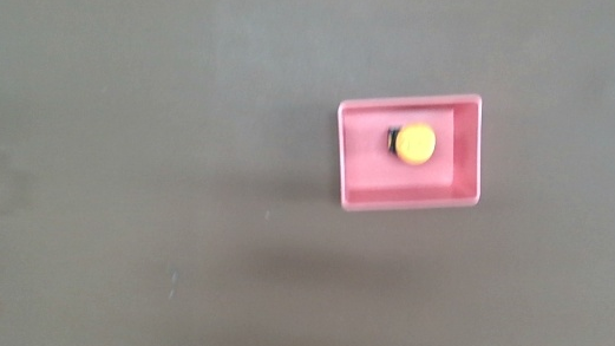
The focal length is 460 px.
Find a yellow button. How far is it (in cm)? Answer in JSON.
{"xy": [412, 141], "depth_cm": 44.3}
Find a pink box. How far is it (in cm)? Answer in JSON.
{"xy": [375, 180], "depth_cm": 54.0}
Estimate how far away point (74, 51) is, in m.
0.517
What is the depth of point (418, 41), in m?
0.511
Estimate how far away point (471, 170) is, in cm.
49.0
